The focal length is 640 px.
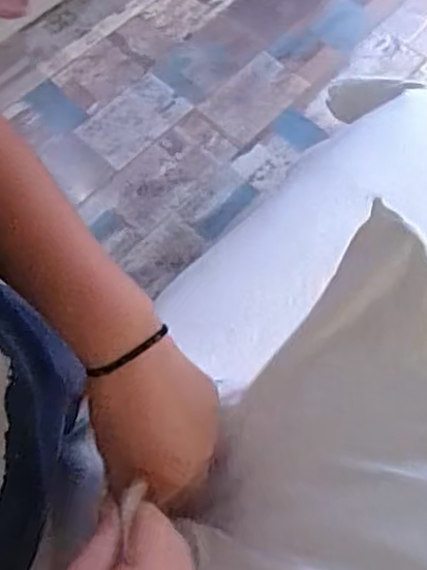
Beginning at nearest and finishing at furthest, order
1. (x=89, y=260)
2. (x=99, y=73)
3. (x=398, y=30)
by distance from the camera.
(x=89, y=260) → (x=99, y=73) → (x=398, y=30)

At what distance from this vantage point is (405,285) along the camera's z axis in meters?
0.435

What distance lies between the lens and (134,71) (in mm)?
1503

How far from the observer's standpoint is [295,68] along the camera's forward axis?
5.192 ft

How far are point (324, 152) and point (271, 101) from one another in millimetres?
435

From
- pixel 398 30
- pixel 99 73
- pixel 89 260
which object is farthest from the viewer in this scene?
pixel 398 30

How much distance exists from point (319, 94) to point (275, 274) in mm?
768

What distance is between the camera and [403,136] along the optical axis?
113.3 cm

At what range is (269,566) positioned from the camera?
42.1cm

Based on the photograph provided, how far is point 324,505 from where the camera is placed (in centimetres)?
42.6

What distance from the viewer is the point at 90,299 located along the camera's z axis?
0.398 meters

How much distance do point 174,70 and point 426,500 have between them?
4.282 feet

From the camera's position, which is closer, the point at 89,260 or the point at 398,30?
the point at 89,260

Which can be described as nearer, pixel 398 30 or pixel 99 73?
pixel 99 73

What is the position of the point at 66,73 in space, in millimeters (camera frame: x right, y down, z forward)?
(-351, -507, 1458)

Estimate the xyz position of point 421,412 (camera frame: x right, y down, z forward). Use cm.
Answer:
(12.1, 7.1, 42.4)

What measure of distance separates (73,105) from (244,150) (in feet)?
1.366

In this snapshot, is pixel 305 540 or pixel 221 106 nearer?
pixel 305 540

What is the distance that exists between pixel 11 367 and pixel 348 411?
0.702 feet

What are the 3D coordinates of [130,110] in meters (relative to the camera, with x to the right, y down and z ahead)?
(-0.195, -0.415, 1.469)

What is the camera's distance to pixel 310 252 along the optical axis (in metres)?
0.985

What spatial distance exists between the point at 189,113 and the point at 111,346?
3.889 feet

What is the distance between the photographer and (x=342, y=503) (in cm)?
42.0
